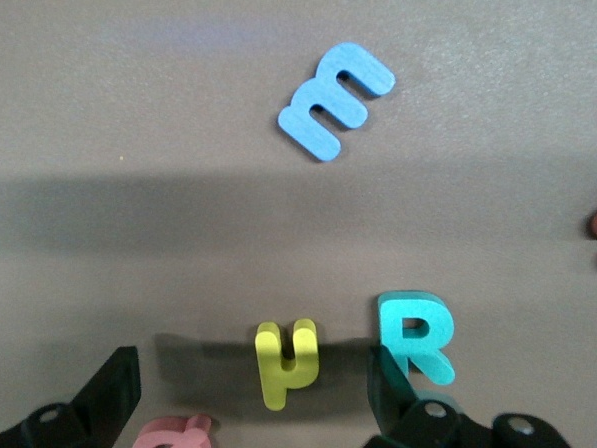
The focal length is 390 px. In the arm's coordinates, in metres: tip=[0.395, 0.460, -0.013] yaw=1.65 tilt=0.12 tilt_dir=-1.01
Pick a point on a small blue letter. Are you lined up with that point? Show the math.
Small blue letter: pixel (415, 345)
Spot straight below the gripper: (253, 350)
Gap right in the picture ≈ 0.062 m
Gap up in the picture ≈ 0.013 m
Picture right, in the arm's axes = (cos(yaw), sin(yaw)) = (cos(1.65), sin(1.65)) = (-0.079, 0.997)
Picture up, in the arm's axes = (-sin(yaw), cos(yaw)) = (-0.997, -0.079)
Move = gap right * picture right + gap up * picture up = 0.062 * (-0.079, 0.997) + 0.013 * (-0.997, -0.079) = (-0.018, 0.061) m
New position = tip + move = (0.395, 0.460) + (-0.018, 0.061) = (0.377, 0.521) m
Distance to move = sqrt((-0.018)^2 + 0.061^2) = 0.064 m
Lined up (within 0.02 m)? 0.064 >= 0.02, so no
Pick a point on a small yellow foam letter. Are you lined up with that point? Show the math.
Small yellow foam letter: pixel (282, 373)
Spot straight below the gripper: (253, 350)
Gap right in the picture ≈ 0.013 m
Gap up in the picture ≈ 0.000 m
Picture right, in the arm's axes = (cos(yaw), sin(yaw)) = (cos(1.65), sin(1.65)) = (-0.079, 0.997)
Picture up, in the arm's axes = (-sin(yaw), cos(yaw)) = (-0.997, -0.079)
Move = gap right * picture right + gap up * picture up = 0.013 * (-0.079, 0.997) + 0.000 * (-0.997, -0.079) = (-0.001, 0.013) m
New position = tip + move = (0.395, 0.460) + (-0.001, 0.013) = (0.394, 0.473) m
Distance to move = sqrt((-0.001)^2 + 0.013^2) = 0.013 m
Lined up (within 0.02 m)? 0.013 < 0.02, so yes
